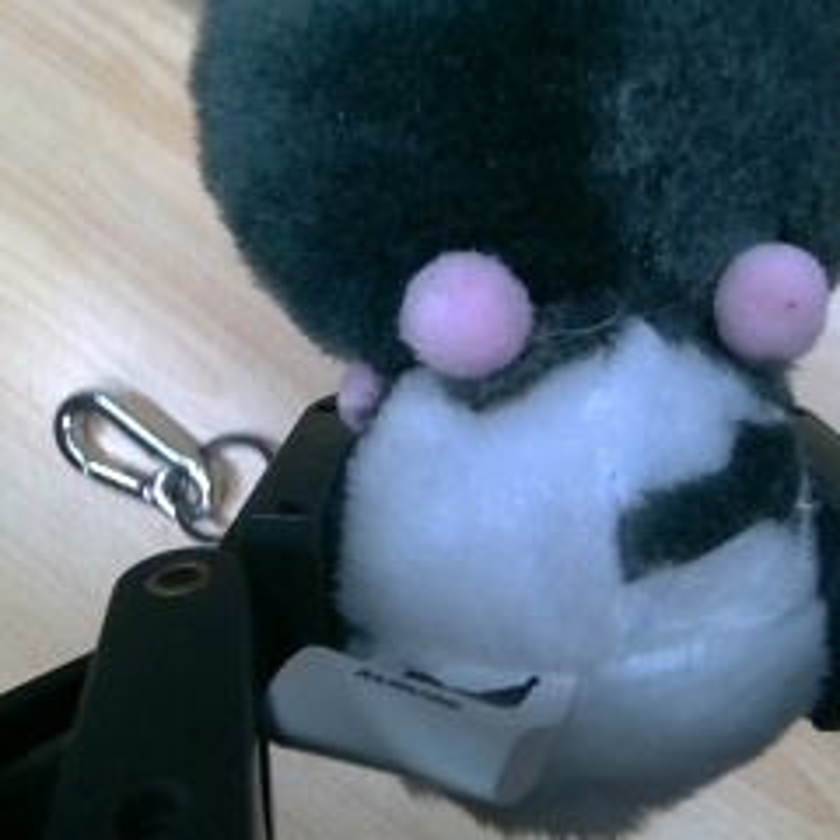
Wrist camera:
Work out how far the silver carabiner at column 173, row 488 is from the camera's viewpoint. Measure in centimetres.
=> 20
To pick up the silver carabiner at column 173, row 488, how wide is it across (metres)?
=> 0.02
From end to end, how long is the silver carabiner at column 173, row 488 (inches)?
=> 2
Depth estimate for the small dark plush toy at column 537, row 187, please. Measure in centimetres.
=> 5
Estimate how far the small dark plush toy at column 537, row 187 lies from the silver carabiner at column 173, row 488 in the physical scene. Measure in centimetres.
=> 18
